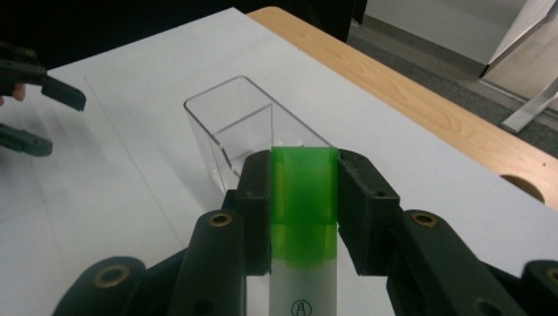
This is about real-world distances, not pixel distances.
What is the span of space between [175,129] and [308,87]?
18.9 cm

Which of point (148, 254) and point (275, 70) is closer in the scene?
point (148, 254)

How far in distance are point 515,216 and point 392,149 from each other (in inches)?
5.13

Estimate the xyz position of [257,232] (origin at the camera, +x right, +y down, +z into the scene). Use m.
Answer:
(-0.005, 0.019, 0.071)

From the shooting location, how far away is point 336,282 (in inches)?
3.24

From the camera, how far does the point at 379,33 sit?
182.5cm

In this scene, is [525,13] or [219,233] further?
[525,13]

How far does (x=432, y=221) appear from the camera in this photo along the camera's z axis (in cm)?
6.6

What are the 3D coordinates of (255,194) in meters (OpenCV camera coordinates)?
(-0.006, 0.009, 0.071)

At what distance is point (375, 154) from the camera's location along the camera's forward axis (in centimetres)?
32.6

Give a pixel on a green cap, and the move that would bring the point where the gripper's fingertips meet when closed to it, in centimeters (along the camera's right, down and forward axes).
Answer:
(304, 198), offset (-0.2, 0.5, -3.2)

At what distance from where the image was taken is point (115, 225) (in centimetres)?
27.4

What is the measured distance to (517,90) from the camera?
1.438m

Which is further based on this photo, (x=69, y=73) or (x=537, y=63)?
(x=537, y=63)

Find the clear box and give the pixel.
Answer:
(228, 125)

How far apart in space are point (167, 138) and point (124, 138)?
0.053 meters

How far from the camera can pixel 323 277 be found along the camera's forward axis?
0.079m

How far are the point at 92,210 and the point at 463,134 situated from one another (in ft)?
1.455

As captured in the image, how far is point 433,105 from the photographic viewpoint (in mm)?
406
